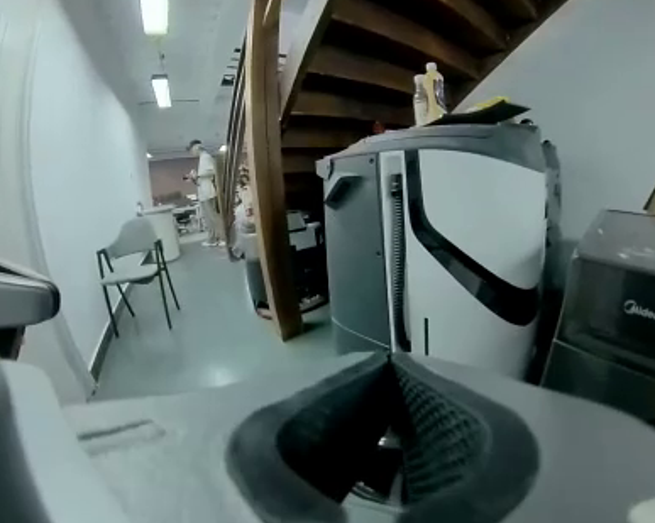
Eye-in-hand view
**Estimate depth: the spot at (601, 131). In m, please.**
approx. 0.755m

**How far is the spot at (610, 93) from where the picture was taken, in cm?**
approx. 64.1cm

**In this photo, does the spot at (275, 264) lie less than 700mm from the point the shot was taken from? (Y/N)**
N

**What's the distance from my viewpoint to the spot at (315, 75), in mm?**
approx. 1059mm

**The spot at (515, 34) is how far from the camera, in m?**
approx. 0.927m

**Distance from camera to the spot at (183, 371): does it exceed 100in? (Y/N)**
N

